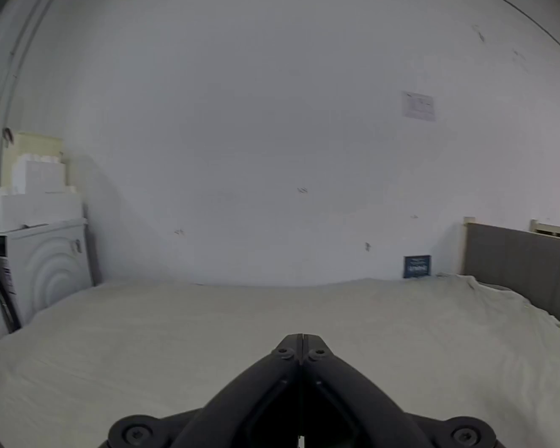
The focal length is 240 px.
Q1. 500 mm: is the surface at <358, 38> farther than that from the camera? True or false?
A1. true

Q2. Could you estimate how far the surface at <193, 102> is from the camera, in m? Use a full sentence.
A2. In camera coordinates, the surface at <193, 102> has a depth of 1.13 m.

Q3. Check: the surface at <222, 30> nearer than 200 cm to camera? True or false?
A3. true

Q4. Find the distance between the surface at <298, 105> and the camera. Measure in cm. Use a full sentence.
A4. The depth of the surface at <298, 105> is 113 cm.

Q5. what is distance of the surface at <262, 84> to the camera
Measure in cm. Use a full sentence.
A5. The surface at <262, 84> sits 112 cm from the camera.

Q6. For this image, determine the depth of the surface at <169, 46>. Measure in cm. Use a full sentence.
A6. In camera coordinates, the surface at <169, 46> has a depth of 110 cm.

